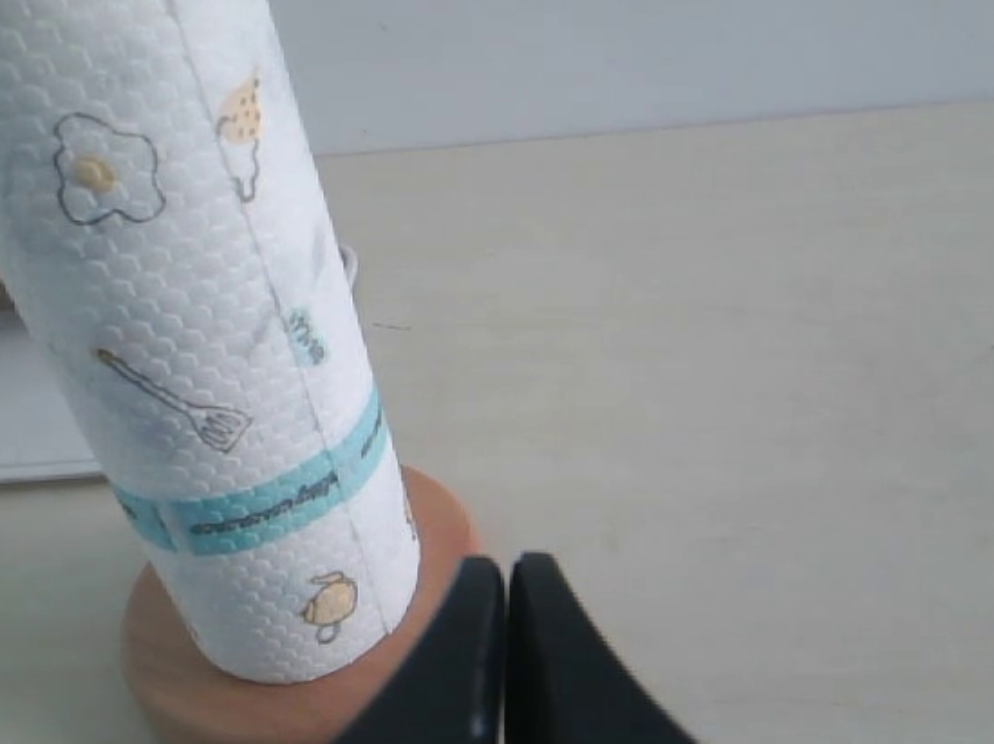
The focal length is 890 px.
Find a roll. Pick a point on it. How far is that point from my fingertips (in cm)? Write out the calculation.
Where the fingertips would meet: pixel (508, 618), depth ≈ 12.0 cm
Roll: pixel (210, 331), depth ≈ 18.9 cm
Forward = object depth - fingertip depth = 18.9 - 12.0 = 6.9 cm
Right of the fingertips ≈ -6.3 cm
Down from the fingertips ≈ -4.3 cm
Distance = √(forward² + right² + down²) = √(6.9² + (-6.3)² + (-4.3)²) = 10.3 cm
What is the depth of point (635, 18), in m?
0.608
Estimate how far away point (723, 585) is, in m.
0.318
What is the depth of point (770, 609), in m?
0.308
